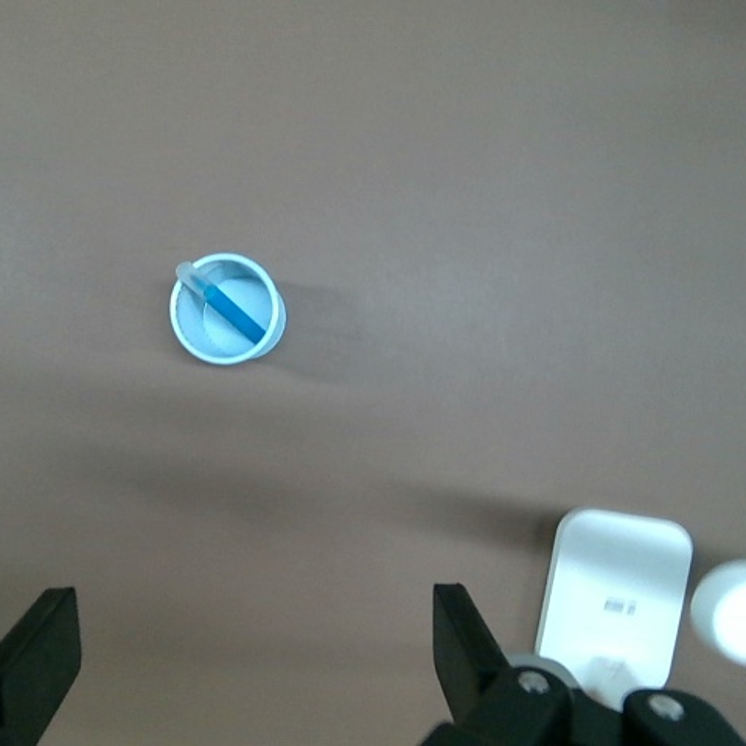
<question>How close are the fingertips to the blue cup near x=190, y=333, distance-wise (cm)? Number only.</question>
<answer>38.1</answer>
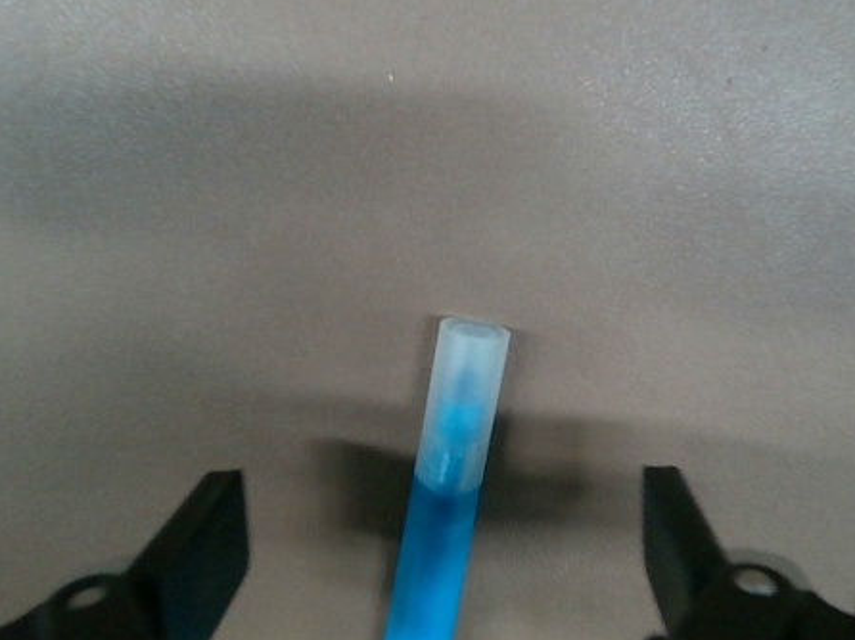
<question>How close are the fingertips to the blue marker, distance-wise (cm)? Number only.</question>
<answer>0.6</answer>
